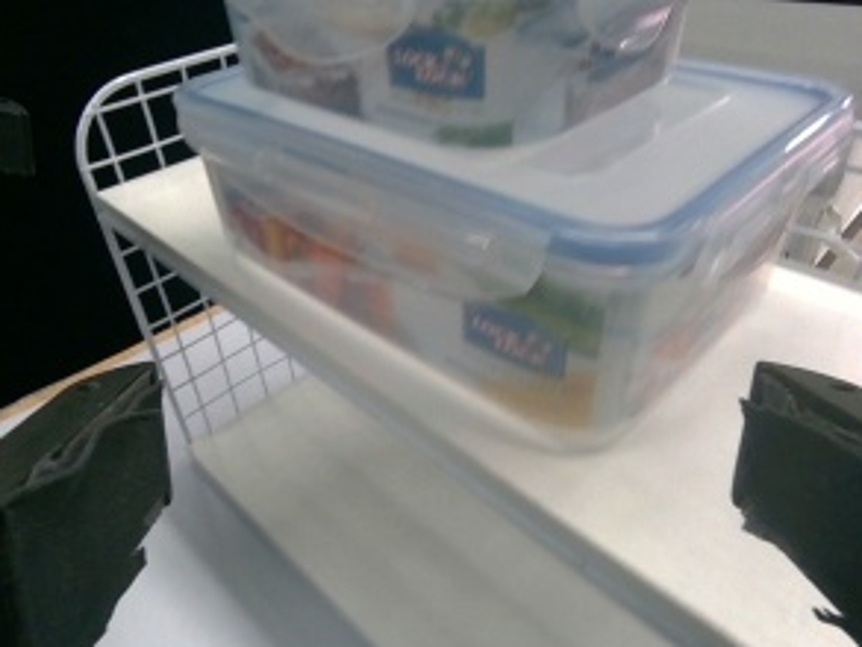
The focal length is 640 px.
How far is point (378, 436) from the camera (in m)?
0.440
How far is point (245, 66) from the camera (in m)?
0.199
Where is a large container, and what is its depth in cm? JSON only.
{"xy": [463, 72], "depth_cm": 13.8}
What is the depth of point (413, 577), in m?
0.353
